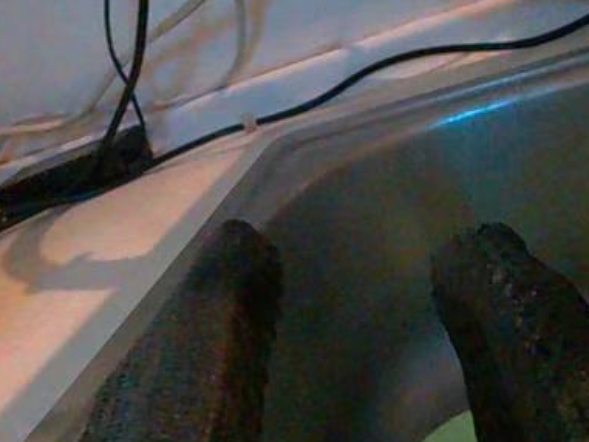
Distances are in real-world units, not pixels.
The Euclidean distance from the spot at pixel x=33, y=175 to the spot at pixel x=478, y=331 measures 514 millimeters.
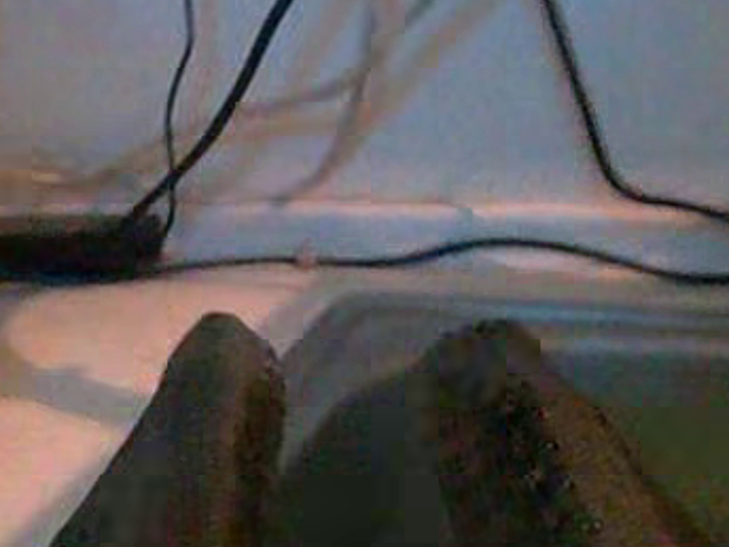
The Euclidean distance from the spot at pixel x=619, y=64 to the spot at pixel x=496, y=225 measures 109 millimeters.
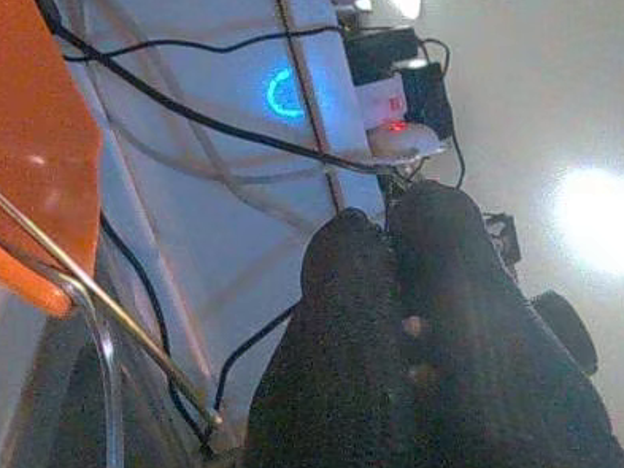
The Euclidean distance from the spot at pixel x=610, y=438 to the spot at pixel x=426, y=146 measures 501 millimeters.
